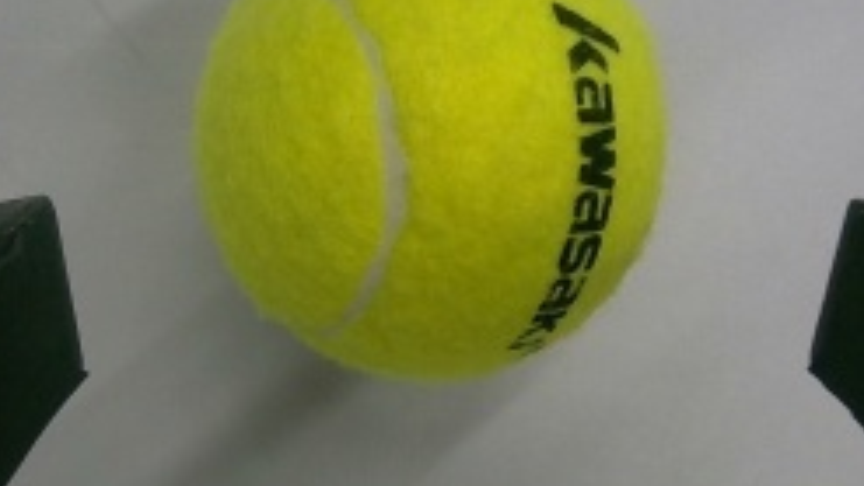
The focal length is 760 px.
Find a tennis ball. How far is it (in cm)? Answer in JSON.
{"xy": [432, 138], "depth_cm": 8.3}
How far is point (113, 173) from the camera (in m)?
0.14
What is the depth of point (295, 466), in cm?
14.5
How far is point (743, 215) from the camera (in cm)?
16.2
